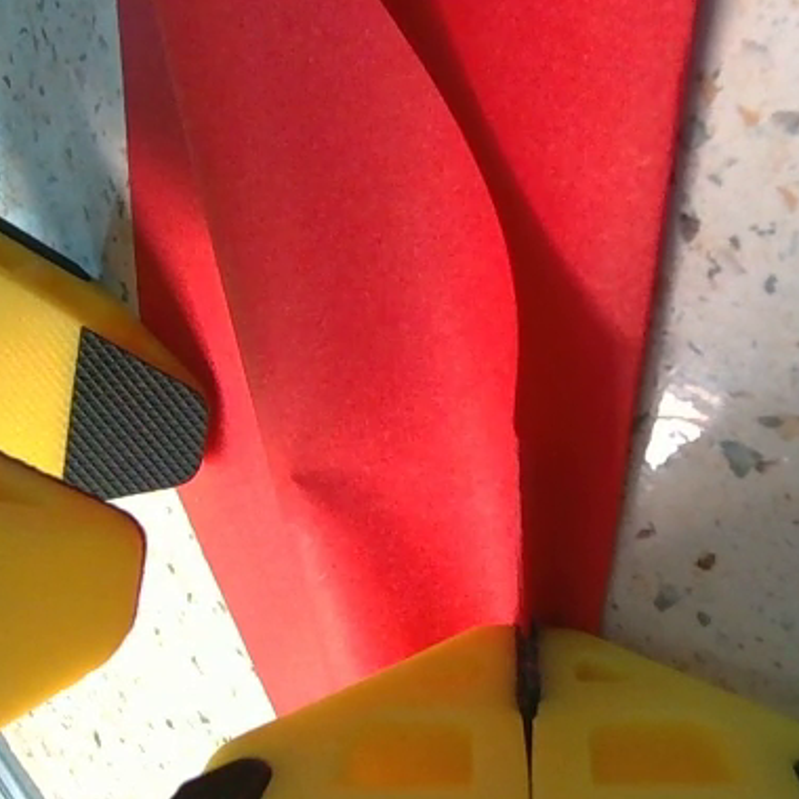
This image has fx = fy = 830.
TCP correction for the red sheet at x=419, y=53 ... 0.4 inches left, 2.5 inches up
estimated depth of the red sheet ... 3.2 inches
